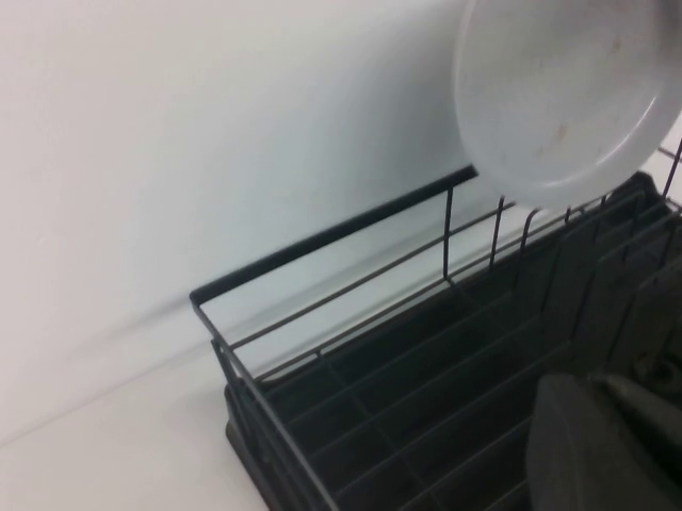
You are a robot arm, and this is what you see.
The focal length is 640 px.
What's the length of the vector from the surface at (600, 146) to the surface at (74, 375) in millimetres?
Approx. 394 millimetres
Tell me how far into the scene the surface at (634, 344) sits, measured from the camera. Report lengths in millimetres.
Approx. 466 millimetres
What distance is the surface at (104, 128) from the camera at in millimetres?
Approx. 359 millimetres
